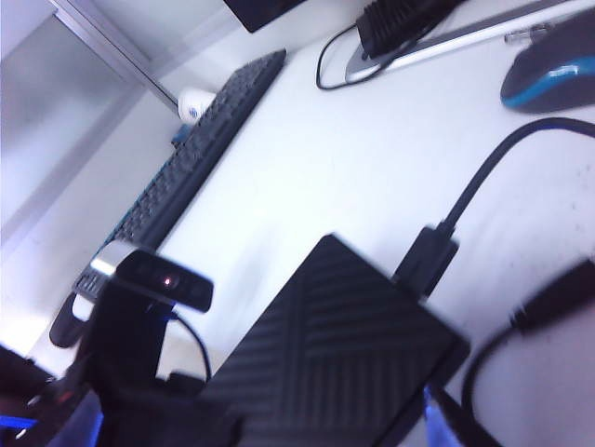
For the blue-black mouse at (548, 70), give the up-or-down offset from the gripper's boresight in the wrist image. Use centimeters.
up 3.0

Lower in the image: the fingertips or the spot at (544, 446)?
the spot at (544, 446)

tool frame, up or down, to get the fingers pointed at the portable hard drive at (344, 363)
down

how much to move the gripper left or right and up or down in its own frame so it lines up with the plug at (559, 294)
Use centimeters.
right 12.1 and down 4.4

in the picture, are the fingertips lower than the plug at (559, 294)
yes

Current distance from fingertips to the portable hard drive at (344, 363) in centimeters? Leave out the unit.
7.4

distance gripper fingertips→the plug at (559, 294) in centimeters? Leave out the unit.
15.3

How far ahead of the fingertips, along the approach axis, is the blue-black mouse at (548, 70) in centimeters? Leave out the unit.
18.5

